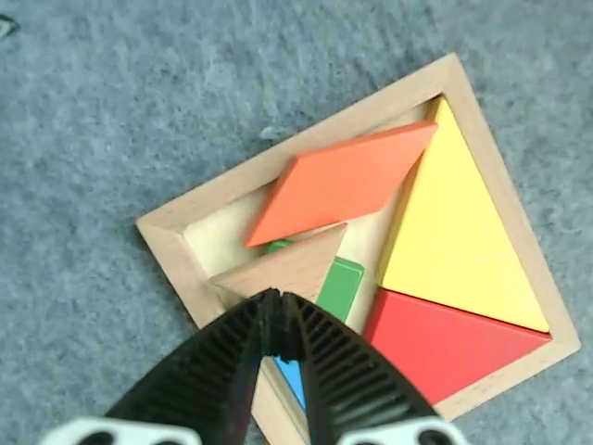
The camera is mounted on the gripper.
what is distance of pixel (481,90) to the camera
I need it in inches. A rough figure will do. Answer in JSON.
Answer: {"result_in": 6}
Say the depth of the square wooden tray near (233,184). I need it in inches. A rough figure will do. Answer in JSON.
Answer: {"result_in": 5}
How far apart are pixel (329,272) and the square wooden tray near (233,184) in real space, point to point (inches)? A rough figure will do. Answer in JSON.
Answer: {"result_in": 2}
